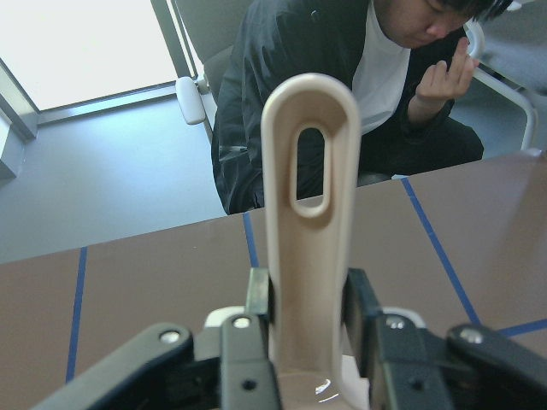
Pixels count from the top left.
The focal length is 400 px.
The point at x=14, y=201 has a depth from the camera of 182.1 centimeters.
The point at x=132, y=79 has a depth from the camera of 214.3 centimeters.
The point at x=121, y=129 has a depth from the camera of 206.8 centimeters.
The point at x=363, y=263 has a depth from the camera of 50.4 centimeters.
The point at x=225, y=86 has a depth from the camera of 103.5 centimeters.
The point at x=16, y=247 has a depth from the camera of 163.7 centimeters.
